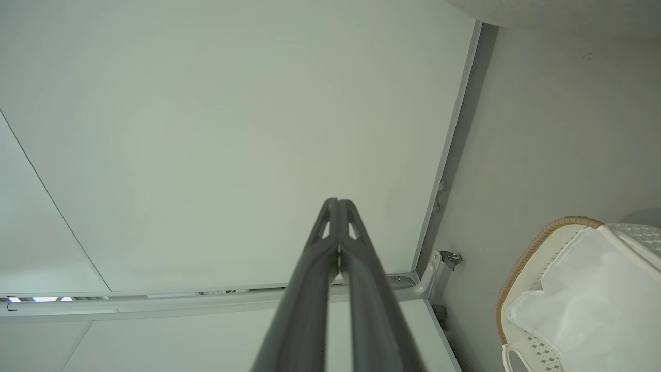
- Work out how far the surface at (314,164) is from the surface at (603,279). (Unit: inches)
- 24.8 in
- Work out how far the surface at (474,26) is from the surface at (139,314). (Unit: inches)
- 50.3 in
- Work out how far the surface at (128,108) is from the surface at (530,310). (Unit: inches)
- 37.8 in
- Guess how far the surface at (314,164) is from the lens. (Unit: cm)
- 74.4 cm
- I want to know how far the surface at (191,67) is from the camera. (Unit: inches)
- 23.1 in
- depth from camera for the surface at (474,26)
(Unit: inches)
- 23.4 in
